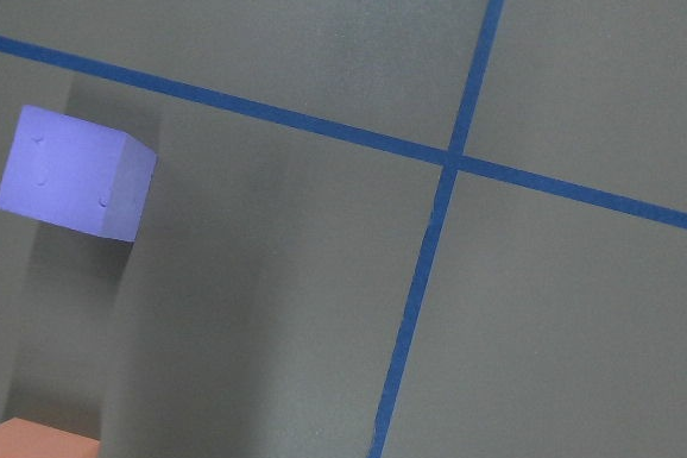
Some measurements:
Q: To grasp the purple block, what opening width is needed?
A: Somewhere near 0.080 meters.
